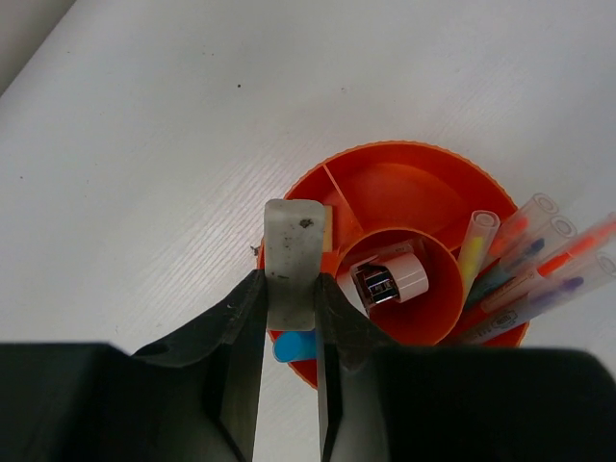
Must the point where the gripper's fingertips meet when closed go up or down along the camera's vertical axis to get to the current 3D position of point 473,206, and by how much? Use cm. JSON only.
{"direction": "up", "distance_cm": 3.6}

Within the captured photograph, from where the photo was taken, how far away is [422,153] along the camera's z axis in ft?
0.683

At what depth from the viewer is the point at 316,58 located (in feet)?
0.944

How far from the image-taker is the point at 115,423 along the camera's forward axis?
39mm

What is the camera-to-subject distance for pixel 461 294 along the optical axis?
17.6 cm

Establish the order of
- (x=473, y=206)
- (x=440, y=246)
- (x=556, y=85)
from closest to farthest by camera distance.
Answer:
(x=440, y=246), (x=473, y=206), (x=556, y=85)

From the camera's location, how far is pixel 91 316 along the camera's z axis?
0.328 meters

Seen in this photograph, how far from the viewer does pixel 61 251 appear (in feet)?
1.071

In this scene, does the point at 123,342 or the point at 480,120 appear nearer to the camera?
the point at 480,120

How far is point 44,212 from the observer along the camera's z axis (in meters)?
0.325

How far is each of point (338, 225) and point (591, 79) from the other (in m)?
0.220

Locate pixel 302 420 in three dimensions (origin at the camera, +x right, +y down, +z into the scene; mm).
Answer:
(-1, 152, 311)

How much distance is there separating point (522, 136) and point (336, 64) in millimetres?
148

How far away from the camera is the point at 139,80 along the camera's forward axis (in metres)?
0.306

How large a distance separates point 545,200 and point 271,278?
133 millimetres

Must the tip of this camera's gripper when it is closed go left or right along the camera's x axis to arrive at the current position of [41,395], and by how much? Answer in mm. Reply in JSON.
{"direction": "left", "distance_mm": 16}

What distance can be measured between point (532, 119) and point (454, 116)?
5.5 centimetres

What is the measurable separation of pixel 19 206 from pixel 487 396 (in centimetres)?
40.0

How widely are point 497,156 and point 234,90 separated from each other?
207 millimetres

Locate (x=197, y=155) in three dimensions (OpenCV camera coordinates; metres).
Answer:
(-0.086, -0.066, 0.305)

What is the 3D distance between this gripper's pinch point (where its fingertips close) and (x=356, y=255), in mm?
54

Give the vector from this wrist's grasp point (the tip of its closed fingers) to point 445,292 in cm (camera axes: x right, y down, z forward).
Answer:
(7.6, 1.1, 3.7)

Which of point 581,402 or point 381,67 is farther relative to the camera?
point 381,67

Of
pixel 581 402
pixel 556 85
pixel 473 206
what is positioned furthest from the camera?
pixel 556 85

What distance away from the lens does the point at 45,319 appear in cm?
33.3

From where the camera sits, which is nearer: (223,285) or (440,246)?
(440,246)

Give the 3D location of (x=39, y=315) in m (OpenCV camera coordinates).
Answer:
(-0.237, 0.070, 0.334)
